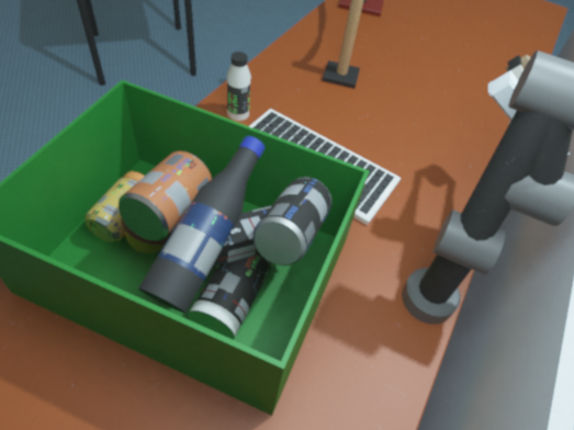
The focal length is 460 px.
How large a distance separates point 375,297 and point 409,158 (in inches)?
12.94

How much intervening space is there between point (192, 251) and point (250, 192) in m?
0.263

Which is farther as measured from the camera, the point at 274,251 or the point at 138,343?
the point at 138,343

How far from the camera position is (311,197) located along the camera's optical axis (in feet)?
1.873

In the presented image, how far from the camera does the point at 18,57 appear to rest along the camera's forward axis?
1989 mm

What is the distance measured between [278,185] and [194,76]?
4.838ft

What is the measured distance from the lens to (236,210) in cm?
55.8

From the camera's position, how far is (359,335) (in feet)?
2.181

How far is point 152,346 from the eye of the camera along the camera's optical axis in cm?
57.5

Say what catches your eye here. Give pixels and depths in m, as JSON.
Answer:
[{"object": "bottle", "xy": [229, 295], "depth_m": 0.607}, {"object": "can", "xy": [162, 195], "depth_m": 0.562}]

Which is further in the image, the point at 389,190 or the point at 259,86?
the point at 259,86

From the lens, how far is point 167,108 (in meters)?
0.698

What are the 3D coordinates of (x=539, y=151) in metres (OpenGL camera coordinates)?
(0.270, 0.067, -0.478)

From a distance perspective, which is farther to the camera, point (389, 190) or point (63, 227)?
point (389, 190)

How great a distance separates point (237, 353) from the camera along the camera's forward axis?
0.475 m

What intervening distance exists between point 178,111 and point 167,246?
0.836 ft

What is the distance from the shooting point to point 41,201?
633 millimetres

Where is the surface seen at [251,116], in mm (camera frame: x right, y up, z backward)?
(-71, 201, -933)
